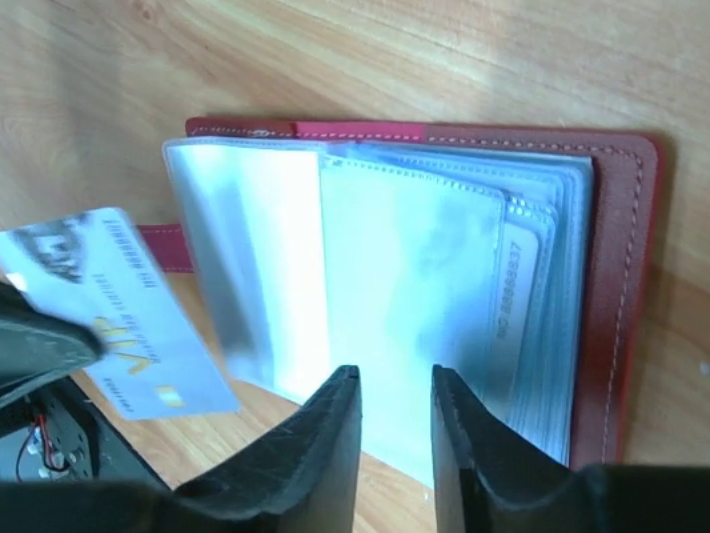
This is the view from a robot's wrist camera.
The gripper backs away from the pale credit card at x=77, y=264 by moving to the right.
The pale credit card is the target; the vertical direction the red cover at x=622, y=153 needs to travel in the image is down.
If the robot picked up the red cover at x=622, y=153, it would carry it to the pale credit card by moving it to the left in the frame.
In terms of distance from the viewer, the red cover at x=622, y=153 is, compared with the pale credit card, closer.
